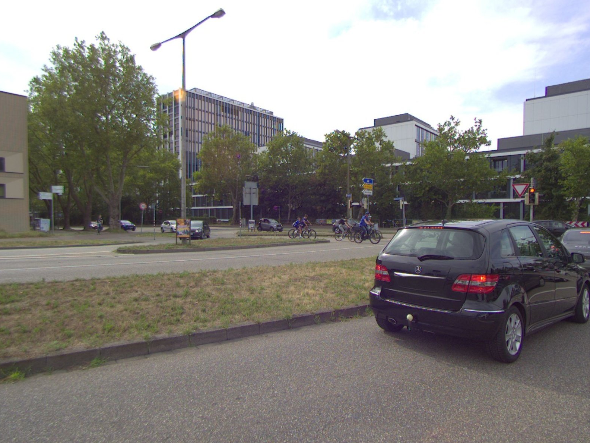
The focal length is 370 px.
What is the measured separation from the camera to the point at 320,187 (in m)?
53.5

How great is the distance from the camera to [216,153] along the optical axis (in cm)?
6254

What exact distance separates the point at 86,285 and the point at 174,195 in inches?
3028

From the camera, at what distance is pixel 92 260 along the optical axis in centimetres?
1073

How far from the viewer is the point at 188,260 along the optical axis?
36.1 ft

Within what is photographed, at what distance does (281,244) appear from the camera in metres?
18.5

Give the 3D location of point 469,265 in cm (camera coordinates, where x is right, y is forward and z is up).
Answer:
(187, 395, -45)

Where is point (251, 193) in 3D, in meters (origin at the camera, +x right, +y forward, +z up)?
(-4.55, 37.99, 2.77)

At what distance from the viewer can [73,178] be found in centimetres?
5916

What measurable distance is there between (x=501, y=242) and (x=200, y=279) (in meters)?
4.99

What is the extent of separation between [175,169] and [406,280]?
3056 inches

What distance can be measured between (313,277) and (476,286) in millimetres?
4351

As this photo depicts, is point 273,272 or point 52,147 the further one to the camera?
point 52,147

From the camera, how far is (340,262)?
9814 millimetres

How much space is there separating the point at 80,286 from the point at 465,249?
18.9ft

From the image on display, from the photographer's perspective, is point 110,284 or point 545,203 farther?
point 545,203

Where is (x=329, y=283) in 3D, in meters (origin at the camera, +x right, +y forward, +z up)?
(0.70, 7.45, -1.22)

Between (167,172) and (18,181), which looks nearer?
(18,181)

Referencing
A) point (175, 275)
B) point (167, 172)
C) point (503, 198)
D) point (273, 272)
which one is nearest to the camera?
point (175, 275)

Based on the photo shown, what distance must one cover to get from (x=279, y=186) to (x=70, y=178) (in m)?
34.2

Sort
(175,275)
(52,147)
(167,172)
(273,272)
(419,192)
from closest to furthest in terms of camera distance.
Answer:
(175,275) → (273,272) → (419,192) → (52,147) → (167,172)

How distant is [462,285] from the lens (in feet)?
13.3

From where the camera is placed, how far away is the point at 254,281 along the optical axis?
7219 mm
